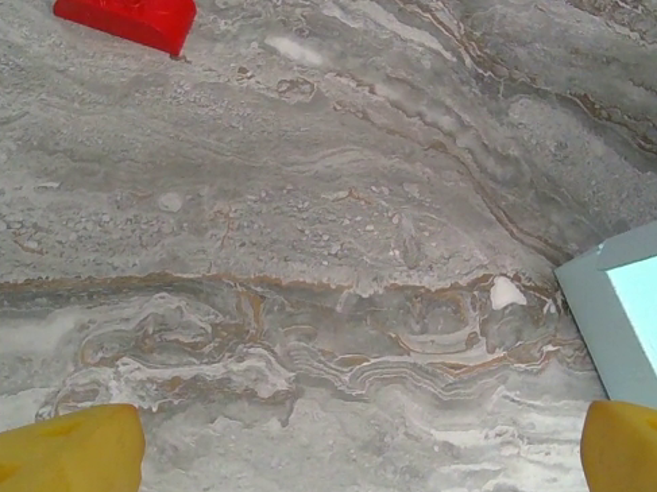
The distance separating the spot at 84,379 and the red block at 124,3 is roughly 178 millimetres.
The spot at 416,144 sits 300 millimetres from the camera.
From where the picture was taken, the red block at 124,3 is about 260 millimetres away.
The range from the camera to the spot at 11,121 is 252 millimetres.
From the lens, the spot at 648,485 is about 72 millimetres away.
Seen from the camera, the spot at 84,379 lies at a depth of 226 millimetres.
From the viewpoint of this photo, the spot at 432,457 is 248 millimetres away.
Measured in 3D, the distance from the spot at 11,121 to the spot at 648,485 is 279 millimetres.
